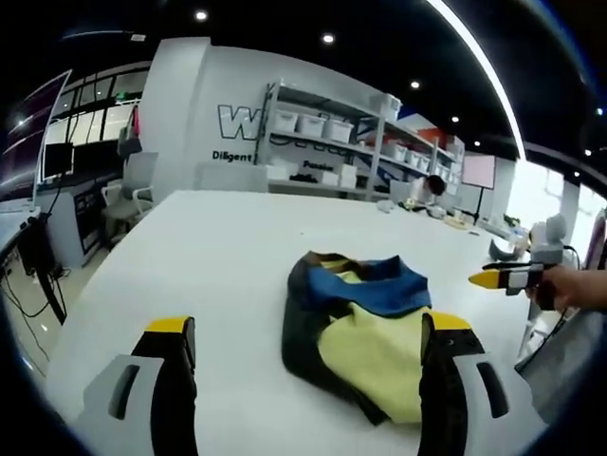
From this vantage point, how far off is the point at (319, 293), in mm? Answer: 251 mm
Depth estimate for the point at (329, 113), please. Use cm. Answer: 280.2 cm
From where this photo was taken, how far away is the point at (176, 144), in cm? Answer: 185.8 cm
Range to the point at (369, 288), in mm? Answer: 324 mm
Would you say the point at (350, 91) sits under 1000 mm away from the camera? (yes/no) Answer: no
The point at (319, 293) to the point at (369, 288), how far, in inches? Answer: 4.7 in
